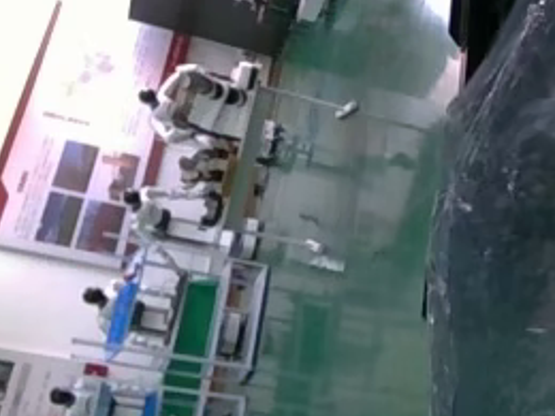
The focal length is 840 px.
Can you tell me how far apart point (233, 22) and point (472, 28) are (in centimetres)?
753.6

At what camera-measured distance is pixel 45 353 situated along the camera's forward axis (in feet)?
24.648

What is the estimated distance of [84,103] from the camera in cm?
829.6

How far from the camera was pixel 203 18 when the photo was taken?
8077mm

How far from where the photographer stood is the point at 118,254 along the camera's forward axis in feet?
25.961

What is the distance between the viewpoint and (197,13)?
26.502ft

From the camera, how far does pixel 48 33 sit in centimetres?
849.2

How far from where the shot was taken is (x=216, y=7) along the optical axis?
793.5 cm

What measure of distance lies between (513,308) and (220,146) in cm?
639.2

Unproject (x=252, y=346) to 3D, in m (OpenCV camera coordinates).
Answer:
(-0.159, 1.007, 6.288)

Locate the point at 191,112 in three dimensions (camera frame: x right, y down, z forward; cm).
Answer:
(-65.5, -75.5, 670.6)

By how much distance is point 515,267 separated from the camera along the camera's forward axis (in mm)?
187

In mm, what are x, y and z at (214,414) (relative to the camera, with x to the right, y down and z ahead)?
(-441, 1522, 6422)

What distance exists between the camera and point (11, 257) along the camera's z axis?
7844 mm
